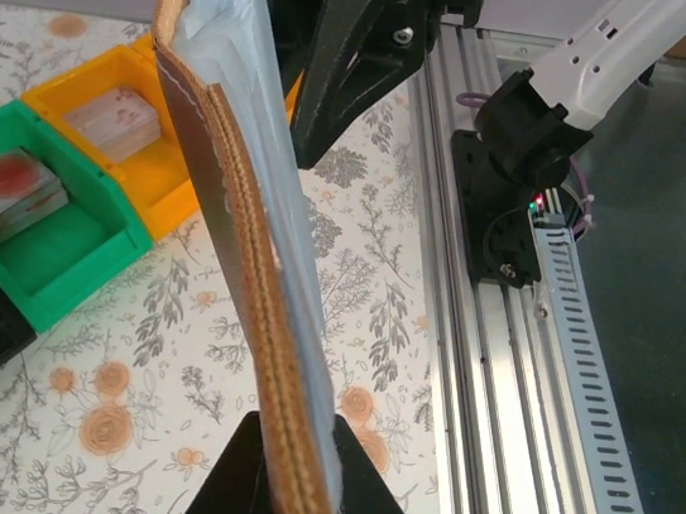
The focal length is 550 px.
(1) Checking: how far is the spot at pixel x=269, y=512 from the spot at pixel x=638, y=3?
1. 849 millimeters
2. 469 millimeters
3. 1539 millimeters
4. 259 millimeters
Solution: 2.
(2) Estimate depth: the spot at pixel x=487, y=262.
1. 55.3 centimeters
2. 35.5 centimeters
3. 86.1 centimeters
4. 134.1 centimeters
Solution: 1.
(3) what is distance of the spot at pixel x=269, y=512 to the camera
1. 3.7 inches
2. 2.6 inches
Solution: 2.
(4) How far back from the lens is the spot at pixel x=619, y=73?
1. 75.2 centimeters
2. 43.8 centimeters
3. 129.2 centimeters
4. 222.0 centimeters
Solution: 2.
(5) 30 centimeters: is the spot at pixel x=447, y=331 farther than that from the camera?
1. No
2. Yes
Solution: 2.
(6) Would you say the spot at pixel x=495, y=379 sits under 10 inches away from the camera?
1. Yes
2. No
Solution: 2.
